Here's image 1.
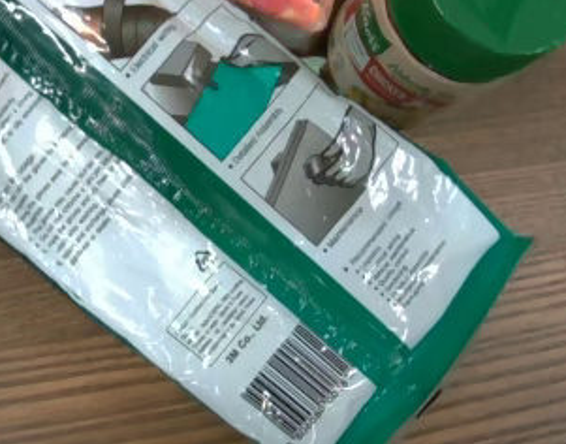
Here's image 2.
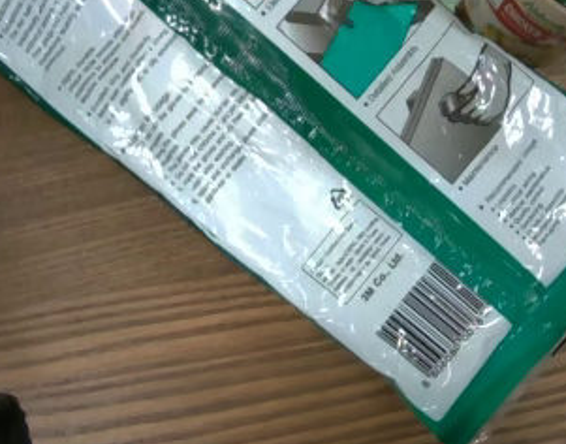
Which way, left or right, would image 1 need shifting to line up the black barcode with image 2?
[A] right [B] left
A
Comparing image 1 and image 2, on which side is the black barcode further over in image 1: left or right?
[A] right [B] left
B
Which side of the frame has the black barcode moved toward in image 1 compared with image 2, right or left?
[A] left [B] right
A
